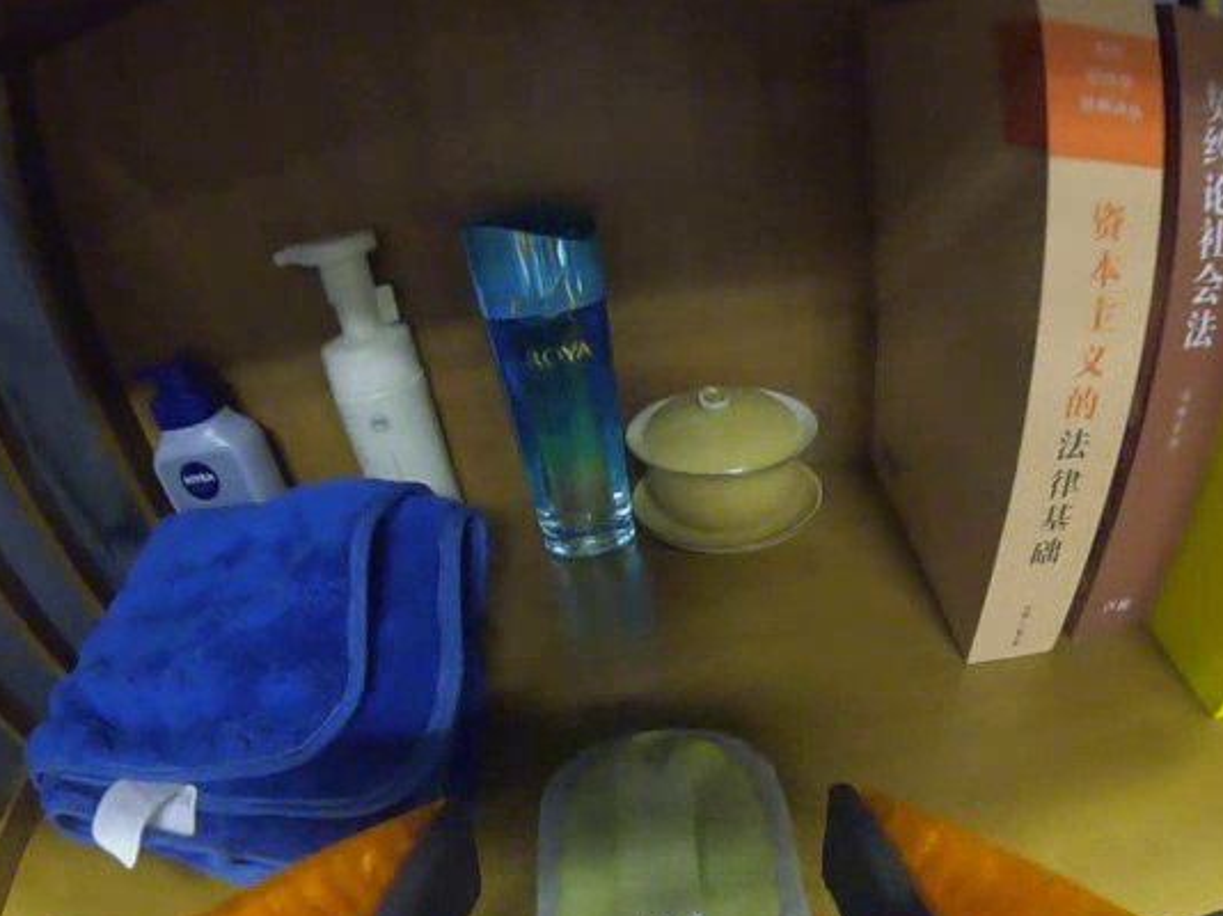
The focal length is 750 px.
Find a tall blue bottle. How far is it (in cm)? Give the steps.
Location: (559, 388)
Edges: (506, 394), (614, 374)
Size in the image = √((614 - 506)² + (394 - 374)²) = 110 px
Real size ≈ 4.6 cm
Depth = focal length · real size / size in the image = 750 · 4.6 / 110 = 31.4 cm
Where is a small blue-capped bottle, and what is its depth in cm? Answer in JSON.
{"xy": [207, 449], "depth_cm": 33.0}
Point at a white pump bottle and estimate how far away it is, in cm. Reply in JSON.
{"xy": [379, 376], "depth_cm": 32.0}
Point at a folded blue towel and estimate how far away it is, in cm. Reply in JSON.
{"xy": [271, 676], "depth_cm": 21.7}
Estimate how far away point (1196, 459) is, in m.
0.215
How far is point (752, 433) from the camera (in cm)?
31.8
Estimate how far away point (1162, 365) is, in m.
0.192
